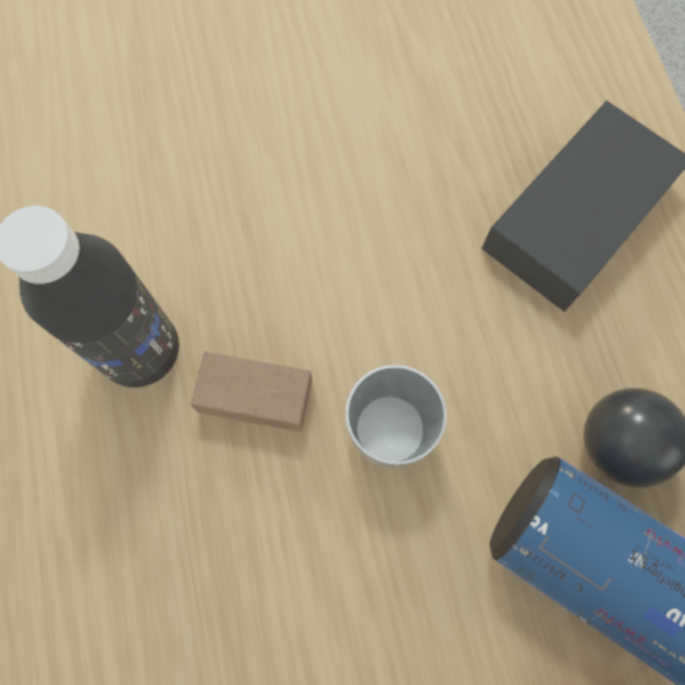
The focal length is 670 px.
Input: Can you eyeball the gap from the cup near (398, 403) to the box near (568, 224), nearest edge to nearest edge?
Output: 107 mm
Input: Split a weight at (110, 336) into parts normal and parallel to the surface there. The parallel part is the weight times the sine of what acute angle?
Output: 90 degrees
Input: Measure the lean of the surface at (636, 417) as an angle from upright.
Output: 66 degrees
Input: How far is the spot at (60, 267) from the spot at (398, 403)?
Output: 213 mm
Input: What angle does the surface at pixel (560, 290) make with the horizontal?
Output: 90 degrees
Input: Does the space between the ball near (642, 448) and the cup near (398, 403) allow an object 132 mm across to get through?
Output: No
